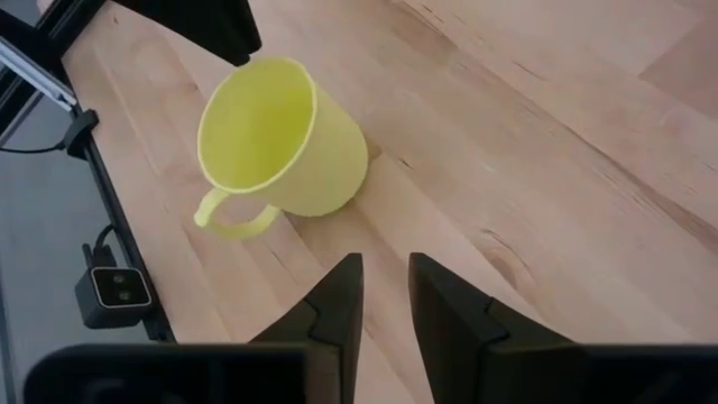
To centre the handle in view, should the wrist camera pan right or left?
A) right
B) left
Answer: B) left
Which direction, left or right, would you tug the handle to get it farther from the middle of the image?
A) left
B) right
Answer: A) left
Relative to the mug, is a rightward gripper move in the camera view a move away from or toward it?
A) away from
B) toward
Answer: A) away from
